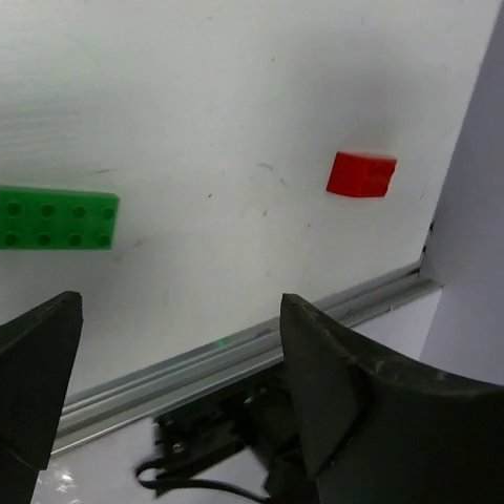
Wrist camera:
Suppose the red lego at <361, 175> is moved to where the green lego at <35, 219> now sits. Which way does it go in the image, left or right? Left.
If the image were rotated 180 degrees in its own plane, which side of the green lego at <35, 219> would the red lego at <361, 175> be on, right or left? Left.
